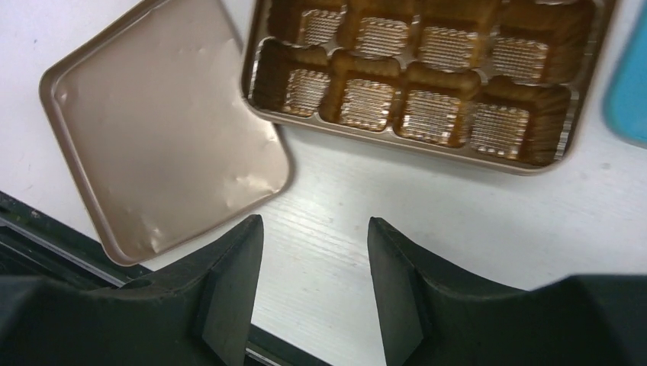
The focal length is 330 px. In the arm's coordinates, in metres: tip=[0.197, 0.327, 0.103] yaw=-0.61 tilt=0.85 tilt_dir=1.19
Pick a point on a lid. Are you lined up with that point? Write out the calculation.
Lid: pixel (178, 160)
Going straight down, the gripper lands at: (347, 201)
Gap right in the picture ≈ -0.139 m
Gap up in the picture ≈ 0.029 m
Picture right, in the arm's axes = (cos(yaw), sin(yaw)) = (cos(-0.61), sin(-0.61)) = (0.820, -0.573)
Picture up, in the arm's axes = (-sin(yaw), cos(yaw)) = (0.573, 0.820)
Move = gap right × picture right + gap up × picture up = -0.139 × (0.820, -0.573) + 0.029 × (0.573, 0.820) = (-0.097, 0.103) m
Target = tip + move = (0.197, 0.327) + (-0.097, 0.103) = (0.100, 0.430) m
Length of the move = √((-0.097)² + 0.103²) = 0.141 m
Lined up (within 0.02 m)? 0.141 ≥ 0.02, so no
